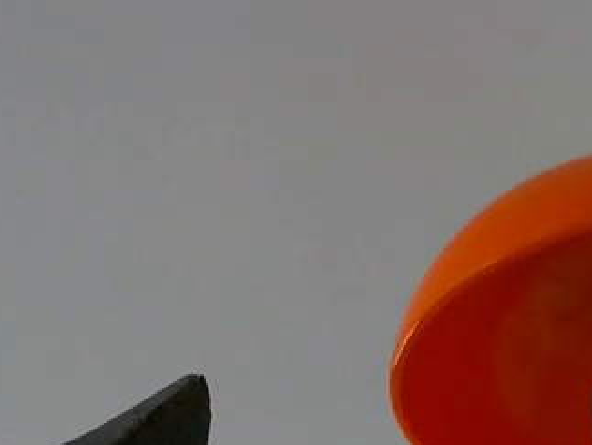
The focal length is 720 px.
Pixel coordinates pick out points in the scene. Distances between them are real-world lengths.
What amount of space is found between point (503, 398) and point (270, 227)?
0.677 feet

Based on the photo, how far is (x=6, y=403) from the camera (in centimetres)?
49.3

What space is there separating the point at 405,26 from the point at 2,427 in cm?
40.2

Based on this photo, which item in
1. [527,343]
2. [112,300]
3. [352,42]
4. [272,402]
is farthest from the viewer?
[272,402]

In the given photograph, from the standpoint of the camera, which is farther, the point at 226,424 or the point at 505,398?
the point at 226,424

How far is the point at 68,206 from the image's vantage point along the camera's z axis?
1.175ft

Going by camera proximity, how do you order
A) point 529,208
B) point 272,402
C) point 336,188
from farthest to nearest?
1. point 272,402
2. point 336,188
3. point 529,208

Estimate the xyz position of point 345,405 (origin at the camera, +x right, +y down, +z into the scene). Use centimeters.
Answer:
(3.5, 13.1, 50.6)

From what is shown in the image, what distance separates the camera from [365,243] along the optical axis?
0.375m

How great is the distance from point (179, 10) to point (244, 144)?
2.65 inches

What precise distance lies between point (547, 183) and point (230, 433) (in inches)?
17.11

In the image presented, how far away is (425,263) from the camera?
38.6 centimetres

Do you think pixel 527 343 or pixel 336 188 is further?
pixel 336 188

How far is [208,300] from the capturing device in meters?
0.412

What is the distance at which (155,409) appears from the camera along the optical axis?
0.400 feet

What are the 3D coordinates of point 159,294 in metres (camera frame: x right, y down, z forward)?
(-0.074, 0.040, 0.408)

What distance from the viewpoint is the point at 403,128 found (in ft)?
1.044

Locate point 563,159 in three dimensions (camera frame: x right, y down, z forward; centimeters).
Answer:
(12.6, -3.0, 32.8)

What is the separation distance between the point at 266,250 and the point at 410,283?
84 mm

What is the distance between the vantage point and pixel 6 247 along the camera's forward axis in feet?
1.247

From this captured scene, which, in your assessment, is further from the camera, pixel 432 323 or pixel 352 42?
pixel 352 42

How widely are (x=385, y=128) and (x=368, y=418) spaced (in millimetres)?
273

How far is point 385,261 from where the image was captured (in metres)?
0.385
